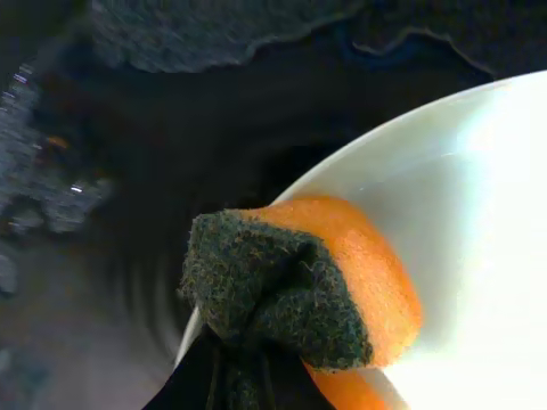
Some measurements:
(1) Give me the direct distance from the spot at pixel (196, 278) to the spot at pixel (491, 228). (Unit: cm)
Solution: roughly 7.7 centimeters
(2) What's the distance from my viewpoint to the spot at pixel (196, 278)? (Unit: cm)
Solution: roughly 8.3 centimeters
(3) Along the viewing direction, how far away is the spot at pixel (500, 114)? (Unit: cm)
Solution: roughly 9.5 centimeters
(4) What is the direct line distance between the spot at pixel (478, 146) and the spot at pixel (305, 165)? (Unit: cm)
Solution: roughly 4.4 centimeters
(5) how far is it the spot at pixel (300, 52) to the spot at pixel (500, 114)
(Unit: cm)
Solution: roughly 5.3 centimeters
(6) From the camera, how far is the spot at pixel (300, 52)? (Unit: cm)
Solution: roughly 10.2 centimeters
